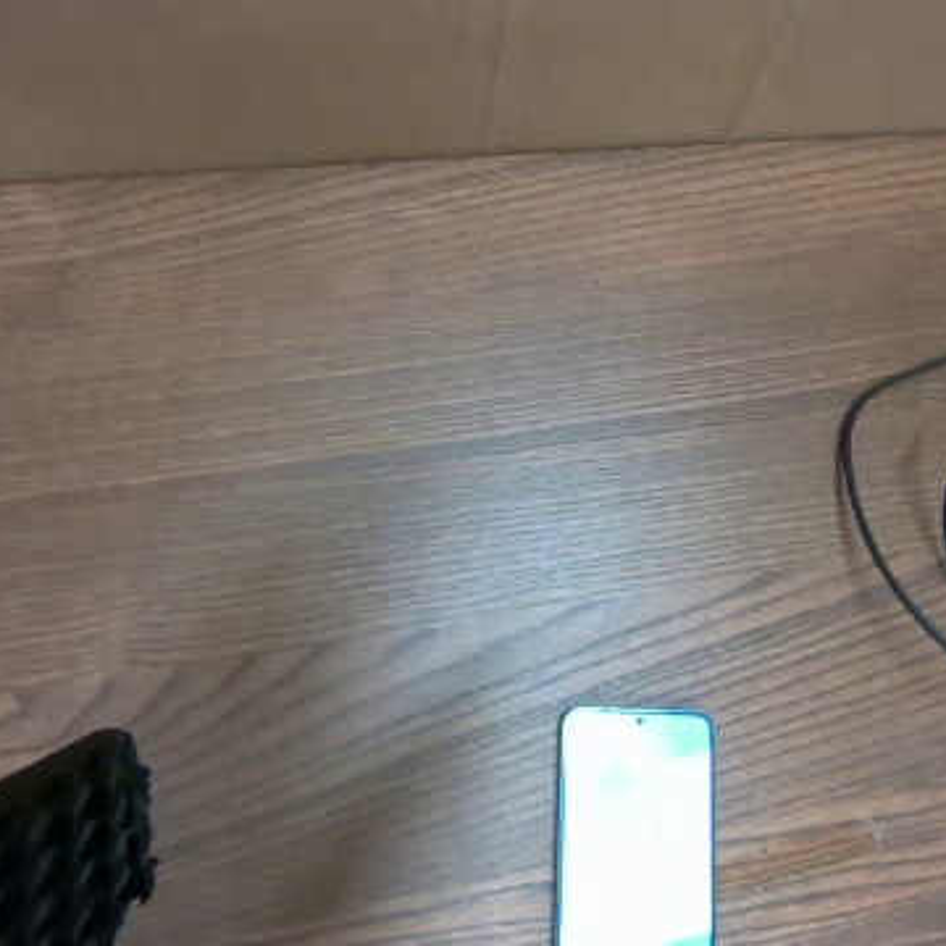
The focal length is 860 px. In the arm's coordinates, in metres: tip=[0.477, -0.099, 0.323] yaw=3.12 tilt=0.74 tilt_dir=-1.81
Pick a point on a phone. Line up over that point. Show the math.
Phone: pixel (637, 771)
Where the gripper would land: (424, 718)
Error right in the picture ≈ 0.103 m
Error up in the picture ≈ -0.024 m
Picture right, in the arm's axes = (cos(yaw), sin(yaw)) = (cos(3.12), sin(3.12)) = (-1.000, 0.022)
Picture up, in the arm's axes = (-sin(yaw), cos(yaw)) = (-0.022, -1.000)
Move = error right × picture right + error up × picture up = 0.103 × (-1.000, 0.022) + (-0.024) × (-0.022, -1.000) = (-0.102, 0.026) m
Goal = tip + move = (0.477, -0.099) + (-0.102, 0.026) = (0.375, -0.073) m
Length of the move = √((-0.102)² + 0.026²) = 0.105 m
Lined up already (within 0.02 m)? 0.105 ≥ 0.02, so no
